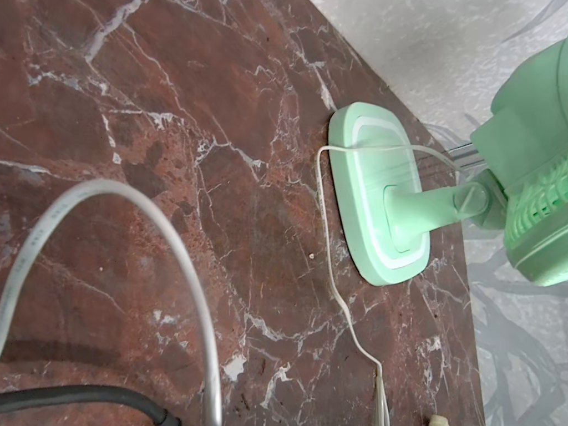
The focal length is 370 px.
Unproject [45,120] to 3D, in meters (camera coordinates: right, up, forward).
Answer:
(-0.123, 0.045, 0.178)

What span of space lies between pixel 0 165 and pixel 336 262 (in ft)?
0.96

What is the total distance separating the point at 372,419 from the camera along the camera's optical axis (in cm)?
37.2

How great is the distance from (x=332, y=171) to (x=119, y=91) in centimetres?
23.8

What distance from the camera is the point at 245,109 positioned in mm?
314

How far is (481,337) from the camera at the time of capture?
739 mm

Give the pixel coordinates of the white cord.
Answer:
(30, 260)

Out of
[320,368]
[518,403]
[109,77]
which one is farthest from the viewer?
[518,403]

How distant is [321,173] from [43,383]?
0.987 ft

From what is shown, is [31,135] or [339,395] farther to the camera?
[339,395]

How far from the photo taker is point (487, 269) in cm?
76.7

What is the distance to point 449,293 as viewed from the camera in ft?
2.04

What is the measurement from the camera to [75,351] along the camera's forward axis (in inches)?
6.47

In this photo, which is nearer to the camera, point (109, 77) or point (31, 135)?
point (31, 135)

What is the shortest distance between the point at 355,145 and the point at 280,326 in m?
0.21

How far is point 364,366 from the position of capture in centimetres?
38.0

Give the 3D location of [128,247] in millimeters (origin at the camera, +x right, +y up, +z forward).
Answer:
(-89, -18, 201)

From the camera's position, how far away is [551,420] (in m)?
0.65
